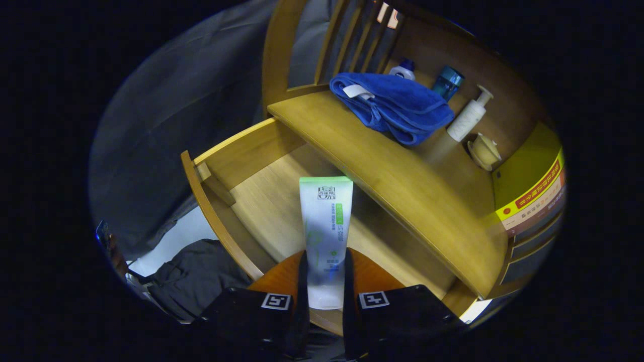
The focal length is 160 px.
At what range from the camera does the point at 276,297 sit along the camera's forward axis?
6.1cm

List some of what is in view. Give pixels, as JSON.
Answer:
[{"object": "countertop", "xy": [402, 181]}, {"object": "pulled-open wooden drawer", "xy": [236, 166]}, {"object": "blue cap", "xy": [407, 64]}]

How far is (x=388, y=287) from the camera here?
0.243 feet

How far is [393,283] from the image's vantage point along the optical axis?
0.08m
